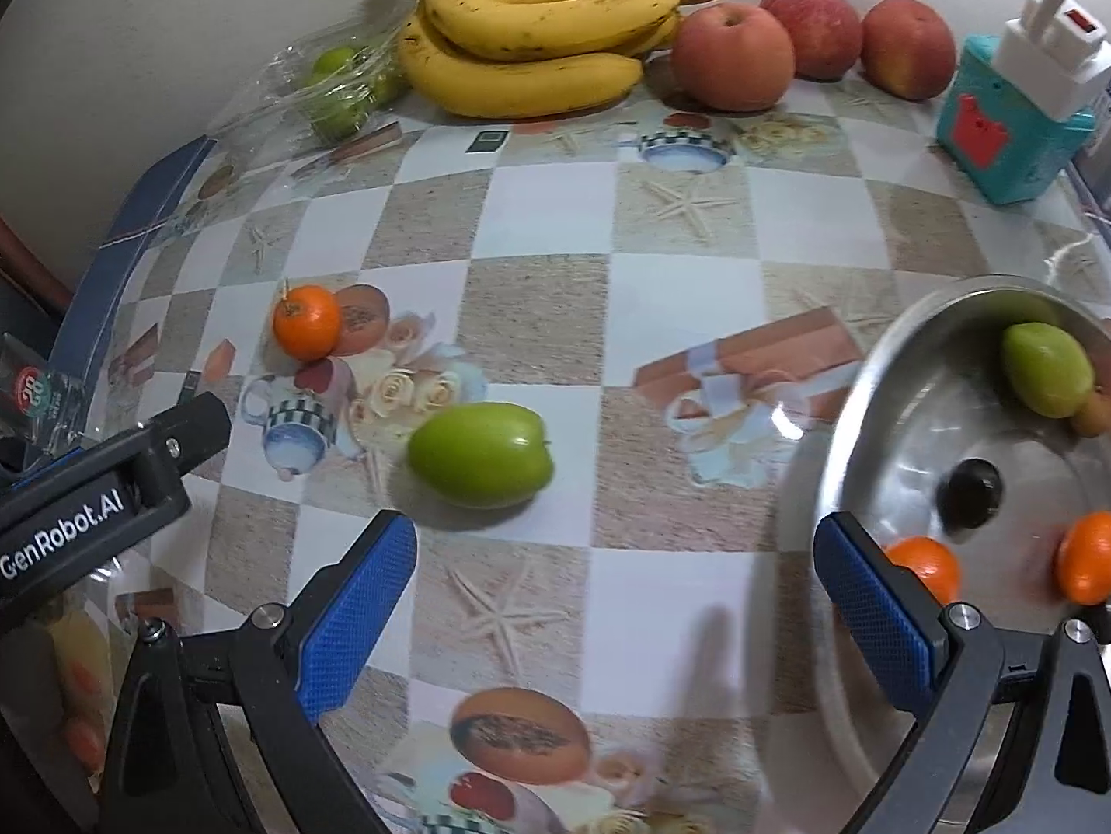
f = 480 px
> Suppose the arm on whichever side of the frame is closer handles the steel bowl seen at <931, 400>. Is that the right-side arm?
yes
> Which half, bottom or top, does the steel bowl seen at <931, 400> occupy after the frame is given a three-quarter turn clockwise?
top
